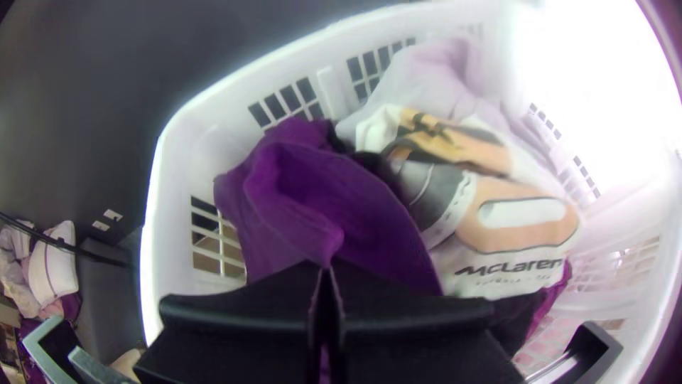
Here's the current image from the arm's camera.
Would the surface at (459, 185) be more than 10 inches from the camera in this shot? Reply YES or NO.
NO.
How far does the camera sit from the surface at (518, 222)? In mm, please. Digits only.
119
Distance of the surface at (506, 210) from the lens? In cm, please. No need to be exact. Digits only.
12
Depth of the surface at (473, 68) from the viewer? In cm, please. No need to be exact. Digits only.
25
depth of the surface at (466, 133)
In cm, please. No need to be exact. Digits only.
16
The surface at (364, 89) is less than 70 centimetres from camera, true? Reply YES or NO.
YES.
